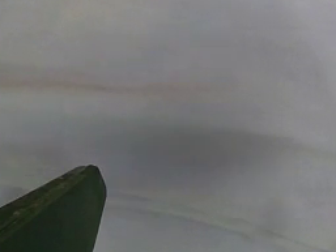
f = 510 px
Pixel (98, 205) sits 156 millimeters from the camera.
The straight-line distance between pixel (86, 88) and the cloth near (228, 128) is 55 millimeters.
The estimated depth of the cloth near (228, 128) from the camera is 200 millimeters.
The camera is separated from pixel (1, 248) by 99 millimeters.
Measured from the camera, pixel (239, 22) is 195 millimeters away.
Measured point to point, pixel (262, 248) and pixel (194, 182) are 40 millimeters apart.
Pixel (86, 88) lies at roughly 196 millimeters from the camera.
